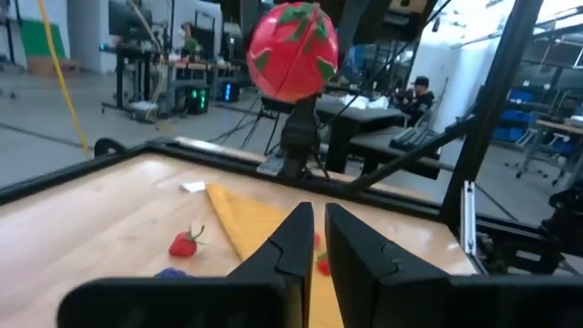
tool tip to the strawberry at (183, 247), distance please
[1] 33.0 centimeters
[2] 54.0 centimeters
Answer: [1]
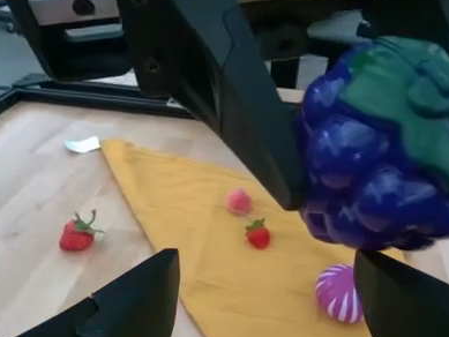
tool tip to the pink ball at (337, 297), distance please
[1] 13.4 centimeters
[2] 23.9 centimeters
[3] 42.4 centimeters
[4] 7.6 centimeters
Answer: [2]
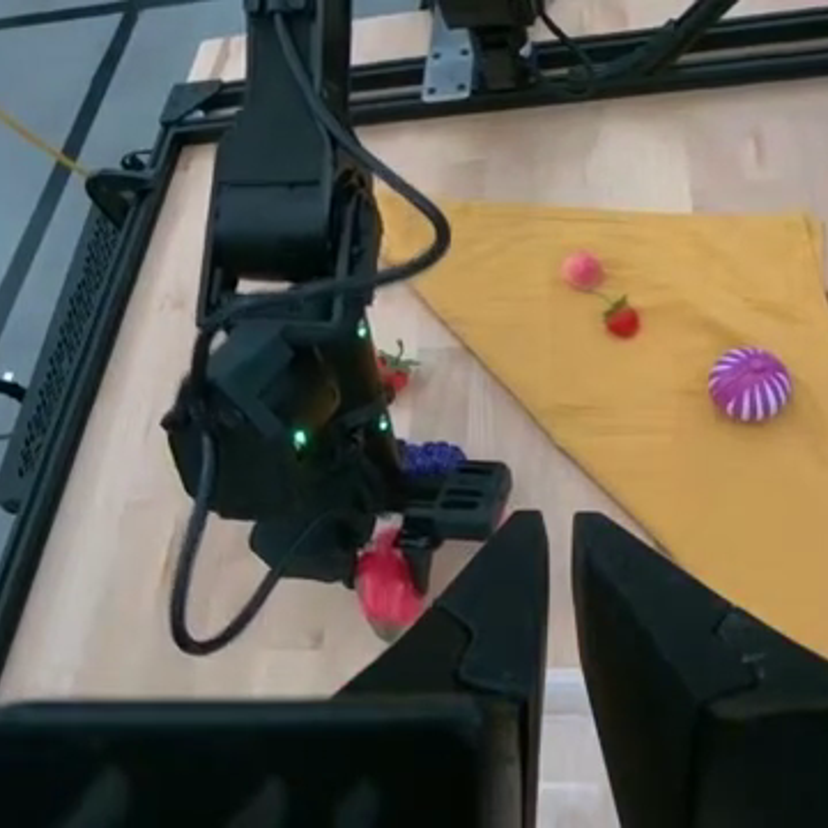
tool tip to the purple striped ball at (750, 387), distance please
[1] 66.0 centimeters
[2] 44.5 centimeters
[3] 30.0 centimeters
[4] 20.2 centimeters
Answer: [2]
